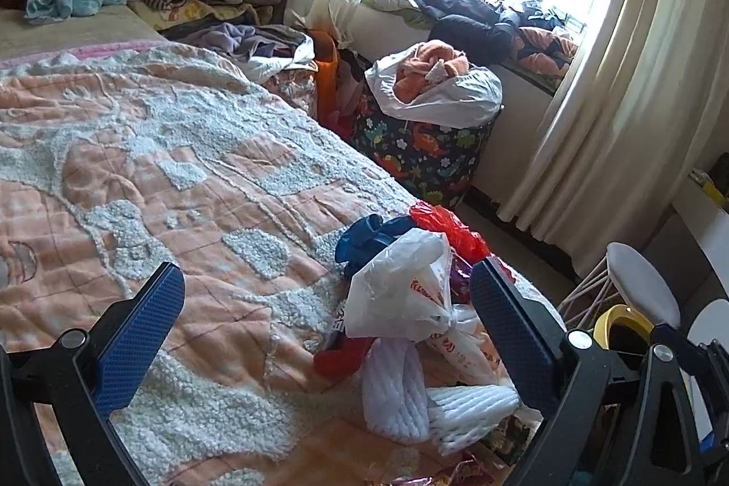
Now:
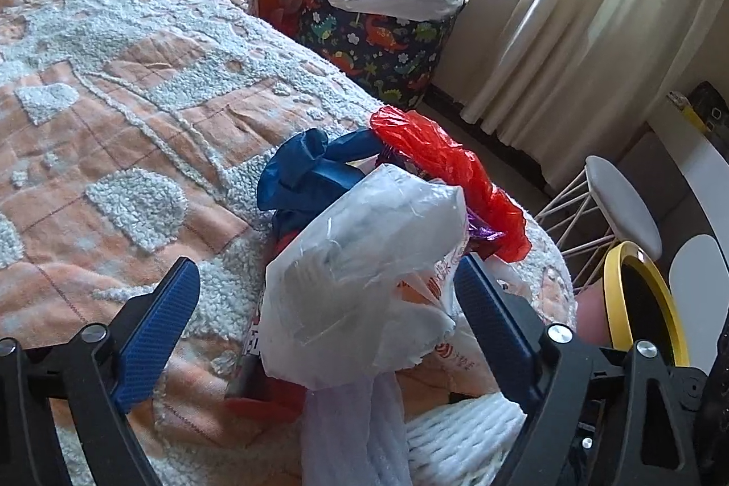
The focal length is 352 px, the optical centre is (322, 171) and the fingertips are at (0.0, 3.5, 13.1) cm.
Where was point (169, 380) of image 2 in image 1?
[279, 347]
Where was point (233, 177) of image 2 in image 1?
[319, 242]
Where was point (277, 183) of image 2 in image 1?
[349, 245]
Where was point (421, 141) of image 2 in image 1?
[441, 223]
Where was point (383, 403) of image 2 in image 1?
[411, 370]
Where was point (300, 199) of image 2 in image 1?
[364, 254]
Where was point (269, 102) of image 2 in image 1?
[342, 196]
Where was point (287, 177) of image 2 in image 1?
[356, 241]
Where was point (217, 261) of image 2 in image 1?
[309, 289]
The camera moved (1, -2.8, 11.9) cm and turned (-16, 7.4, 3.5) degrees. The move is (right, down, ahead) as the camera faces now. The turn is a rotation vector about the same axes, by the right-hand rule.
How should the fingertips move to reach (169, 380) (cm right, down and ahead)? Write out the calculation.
In image 1: (279, 347)
Lens distortion: too large to triangulate
Estimated depth ≈ 11.7 cm
Right of the camera ≈ -6.4 cm
Down from the camera ≈ 8.7 cm
From the fingertips = (right, down, depth) - fingertips = (-6.4, 8.7, 11.7) - (0.0, 3.5, 13.1) = (-6.4, 5.2, -1.4) cm
Between the fingers? no
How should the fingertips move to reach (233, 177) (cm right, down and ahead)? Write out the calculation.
In image 1: (319, 242)
Lens distortion: small
With the camera's turn undone = (319, 242) rotated by (16, -7.4, -3.5) degrees = (275, 144)
Disparity in x = 275 - 233 = 42 px
Pixels from centre = 275 - 322 = -47 px
Depth = (focal length × move right - pixels from centre × move ahead) / disparity = (352 × 1 - (-47) × 11.9) / 42 = (352 - (-559.3)) / 42 = 911.3 / 42 = 21.7 cm
Right of the camera = (x - centre x) × depth / focal length = (233 - 322) × 21.7 / 352 = -5.5 cm
Down from the camera = (y - centre y) × depth / focal length = (177 - 171) × 21.7 / 352 = 0.4 cm
From the fingertips = (right, down, depth) - fingertips = (-5.5, 0.4, 21.7) - (0.0, 3.5, 13.1) = (-5.5, -3.1, 8.6) cm
Between the fingers? no
